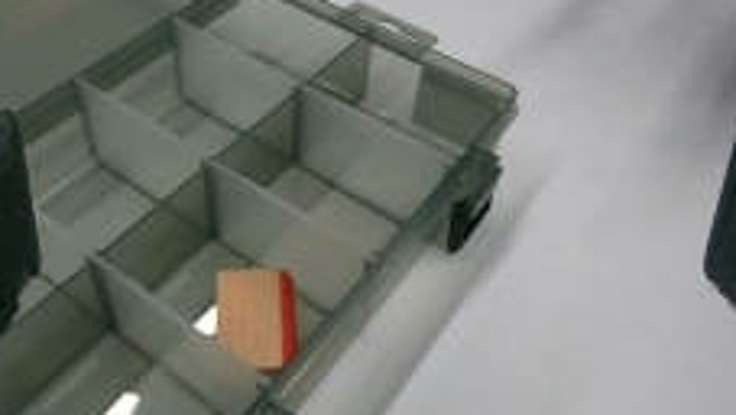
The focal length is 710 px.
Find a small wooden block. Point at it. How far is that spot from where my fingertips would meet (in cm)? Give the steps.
Where the fingertips would meet: pixel (384, 181), depth ≈ 11.2 cm
Small wooden block: pixel (257, 296), depth ≈ 22.2 cm
Forward = object depth − fingertip depth = 22.2 − 11.2 = 11.0 cm
Right of the fingertips ≈ -3.0 cm
Down from the fingertips ≈ 3.8 cm
Straight-line distance = √(forward² + right² + down²) = √(11.0² + (-3.0)² + 3.8²) = 12.0 cm
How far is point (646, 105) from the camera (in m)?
0.322
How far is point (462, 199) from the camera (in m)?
0.239
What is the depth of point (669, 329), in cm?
24.0
